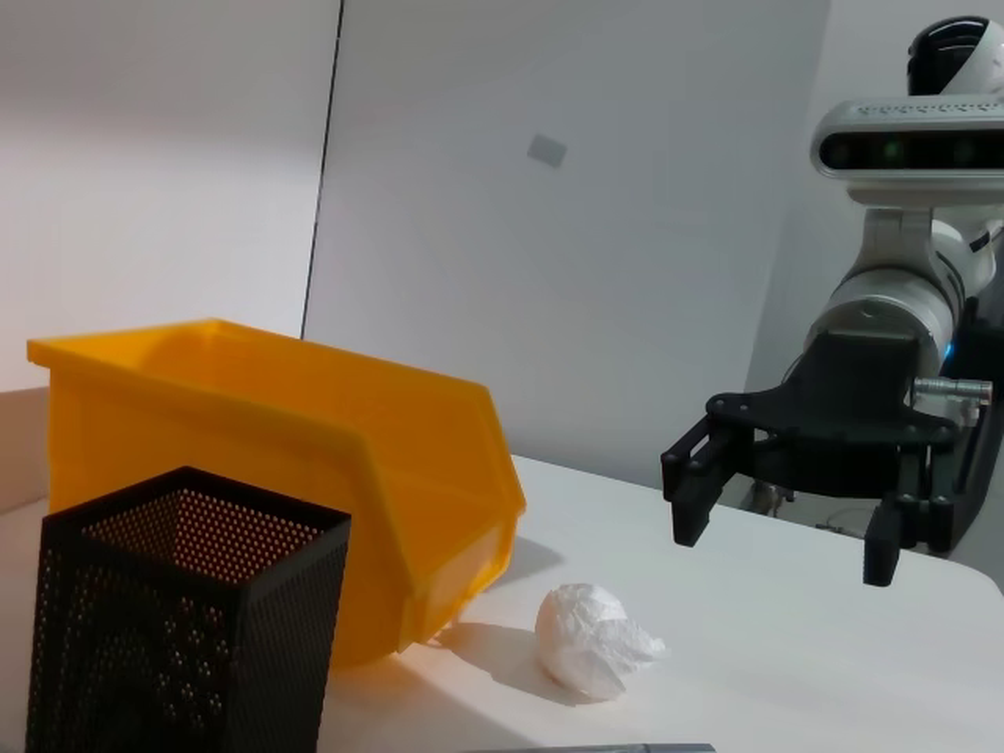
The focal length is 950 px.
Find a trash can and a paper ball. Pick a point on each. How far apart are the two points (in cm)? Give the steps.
Trash can: at (316, 441), depth ≈ 40.4 cm
Paper ball: at (595, 640), depth ≈ 44.5 cm
Gap in the image plane ≈ 15.5 cm
Depth gap = 44.5 - 40.4 = 4.1 cm
Total distance = sqrt(gap in the image plane^2 + depth gap^2) = sqrt(15.5^2 + 4.1^2) = 16.0 cm
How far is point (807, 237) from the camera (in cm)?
235.3
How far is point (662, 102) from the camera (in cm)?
78.5
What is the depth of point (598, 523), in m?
0.688
